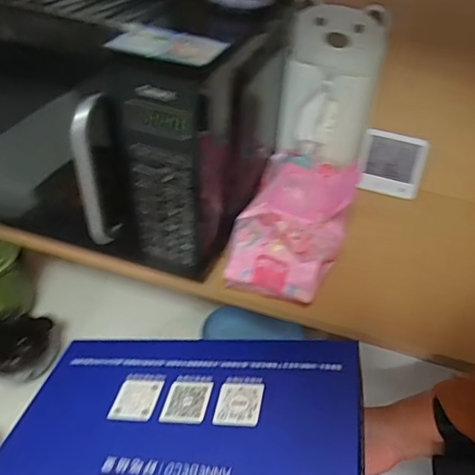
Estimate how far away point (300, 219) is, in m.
0.57
